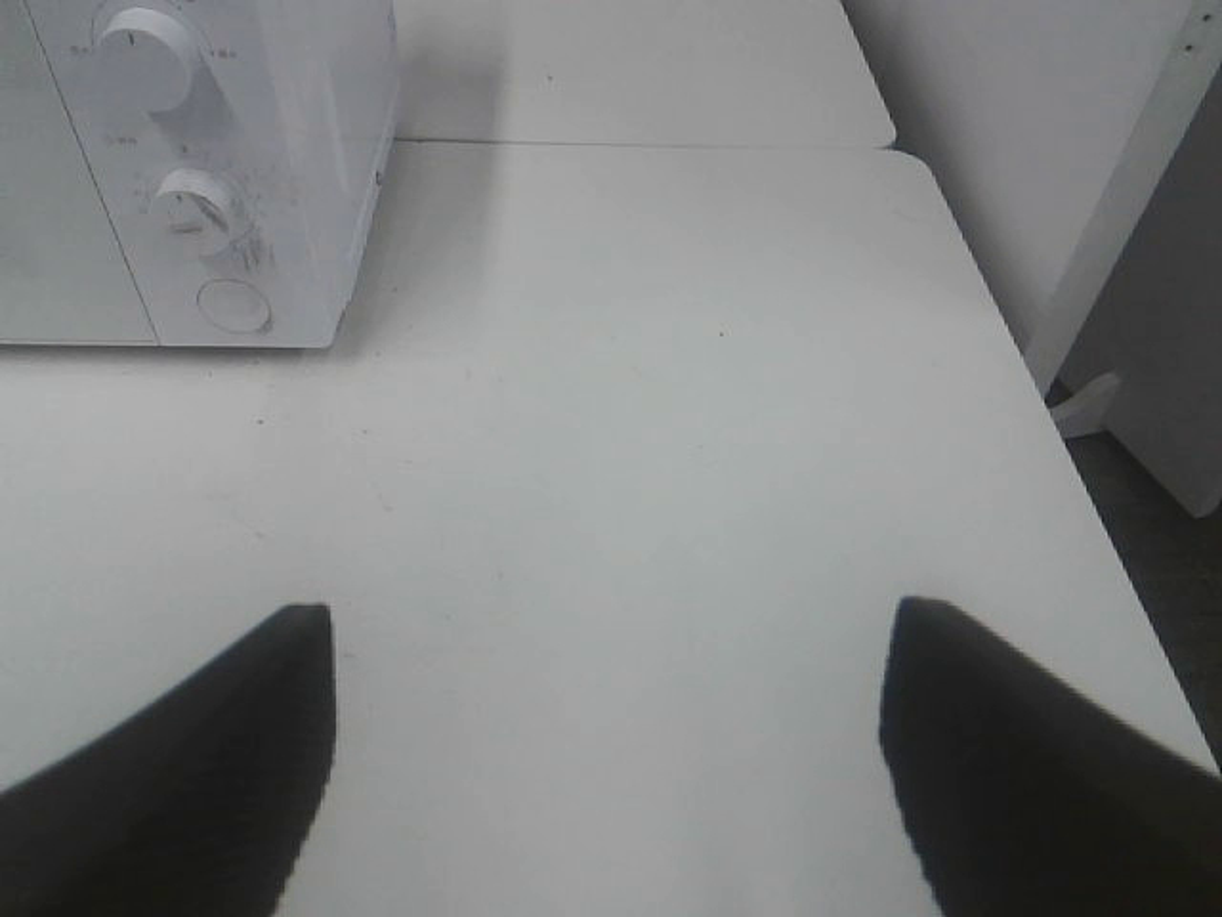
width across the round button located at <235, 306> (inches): 1.4
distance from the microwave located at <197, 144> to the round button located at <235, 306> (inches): 3.7
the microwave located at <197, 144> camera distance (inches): 17.1
